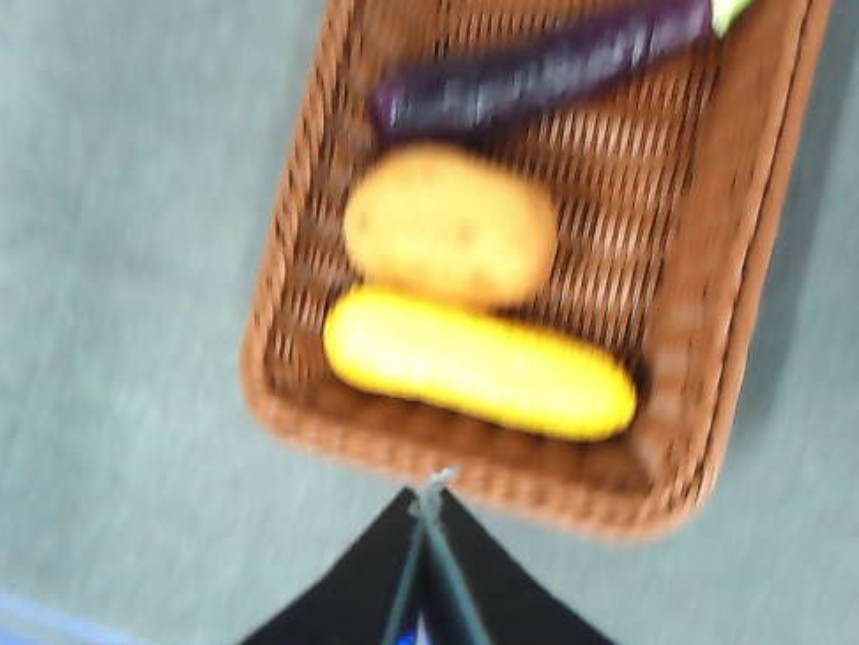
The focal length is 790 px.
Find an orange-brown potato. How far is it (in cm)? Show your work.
Position in the image: (449, 227)
Edges: (349, 198), (555, 251)
Span in the image = √((555 − 349)² + (251 − 198)²) = 213 px
True span ≈ 8.7 cm
Distance = focal length × true span / span in the image = 790 × 8.7 / 213 = 32.3 cm
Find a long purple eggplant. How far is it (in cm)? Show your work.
Position in the image: (562, 60)
Edges: (569, 25), (593, 91)
Span in the image = √((593 − 569)² + (91 − 25)²) = 70 px
True span ≈ 2.8 cm
Distance = focal length × true span / span in the image = 790 × 2.8 / 70 = 31.6 cm
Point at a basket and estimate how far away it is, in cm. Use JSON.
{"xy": [739, 310], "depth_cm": 28.9}
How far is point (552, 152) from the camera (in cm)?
36.5
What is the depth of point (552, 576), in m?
0.357
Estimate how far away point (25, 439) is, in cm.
43.1
